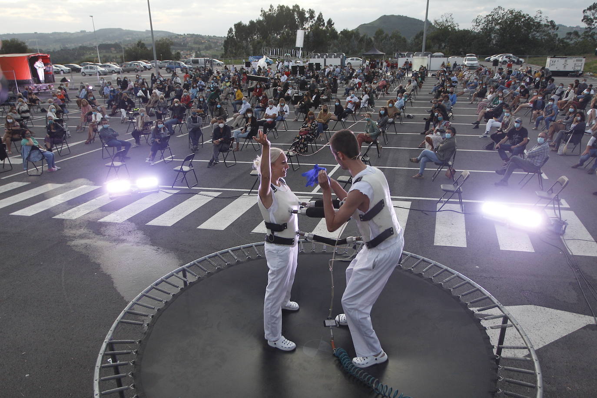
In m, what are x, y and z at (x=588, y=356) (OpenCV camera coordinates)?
(3.46, 1.88, 4.64)

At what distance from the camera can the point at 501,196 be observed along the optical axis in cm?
1007

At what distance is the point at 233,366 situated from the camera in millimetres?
4113

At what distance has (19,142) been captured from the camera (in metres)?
17.6

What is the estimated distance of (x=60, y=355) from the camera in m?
4.91

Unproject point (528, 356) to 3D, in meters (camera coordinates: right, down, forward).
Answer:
(2.74, 1.87, 4.65)

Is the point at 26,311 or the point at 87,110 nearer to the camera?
the point at 26,311

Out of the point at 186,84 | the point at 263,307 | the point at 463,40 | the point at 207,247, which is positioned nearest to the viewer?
the point at 263,307

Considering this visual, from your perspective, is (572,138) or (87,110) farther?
(87,110)

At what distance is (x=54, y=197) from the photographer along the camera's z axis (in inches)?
422

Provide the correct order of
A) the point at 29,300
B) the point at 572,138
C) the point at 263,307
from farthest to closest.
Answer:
the point at 572,138, the point at 29,300, the point at 263,307

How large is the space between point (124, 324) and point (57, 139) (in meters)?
12.3

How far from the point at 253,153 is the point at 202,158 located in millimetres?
1904

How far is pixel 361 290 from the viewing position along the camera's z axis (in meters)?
3.77

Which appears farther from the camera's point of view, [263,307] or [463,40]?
[463,40]

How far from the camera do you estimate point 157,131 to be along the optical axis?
45.4 feet

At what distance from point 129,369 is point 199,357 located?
3.38 feet

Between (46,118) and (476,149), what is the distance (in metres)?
17.0

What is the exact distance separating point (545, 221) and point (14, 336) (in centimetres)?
985

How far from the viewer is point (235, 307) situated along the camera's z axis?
5.15 meters

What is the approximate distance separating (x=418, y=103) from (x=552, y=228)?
1955 centimetres

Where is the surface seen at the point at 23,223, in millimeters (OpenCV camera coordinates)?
(-6450, 566, 9141)

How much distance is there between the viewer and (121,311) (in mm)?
5797
